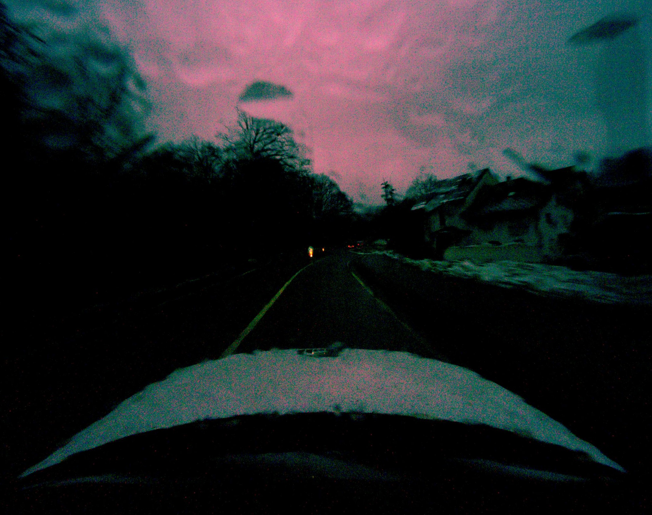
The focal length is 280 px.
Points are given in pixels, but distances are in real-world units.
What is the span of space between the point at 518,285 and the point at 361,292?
14.6 feet

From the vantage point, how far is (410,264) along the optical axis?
16764 millimetres

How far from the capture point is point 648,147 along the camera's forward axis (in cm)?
474

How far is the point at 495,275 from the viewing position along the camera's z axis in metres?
10.7

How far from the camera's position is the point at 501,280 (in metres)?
9.63

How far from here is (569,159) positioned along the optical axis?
519 centimetres

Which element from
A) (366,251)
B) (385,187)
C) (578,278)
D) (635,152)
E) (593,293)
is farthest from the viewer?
(385,187)

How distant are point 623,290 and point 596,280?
62.0 inches

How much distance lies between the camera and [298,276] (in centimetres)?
1396

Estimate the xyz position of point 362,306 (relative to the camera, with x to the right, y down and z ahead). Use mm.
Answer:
(918, 1158, 6808)

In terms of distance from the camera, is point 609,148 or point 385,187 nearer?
point 609,148

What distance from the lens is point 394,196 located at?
194 feet

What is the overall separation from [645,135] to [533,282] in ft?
17.0

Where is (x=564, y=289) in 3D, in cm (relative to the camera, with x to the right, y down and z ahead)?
(643, 83, 772)

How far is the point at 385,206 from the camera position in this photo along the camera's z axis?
59.3 meters

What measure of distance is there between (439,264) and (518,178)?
1057 inches

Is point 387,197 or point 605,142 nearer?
point 605,142

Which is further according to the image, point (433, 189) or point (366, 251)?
point (366, 251)

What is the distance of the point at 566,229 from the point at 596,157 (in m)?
34.4

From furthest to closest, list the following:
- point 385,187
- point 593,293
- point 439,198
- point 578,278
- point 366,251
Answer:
1. point 385,187
2. point 366,251
3. point 439,198
4. point 578,278
5. point 593,293

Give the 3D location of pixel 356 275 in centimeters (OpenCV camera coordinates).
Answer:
(159, 83, 1357)

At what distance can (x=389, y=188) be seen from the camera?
5812cm

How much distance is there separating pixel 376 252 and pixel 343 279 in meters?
34.5
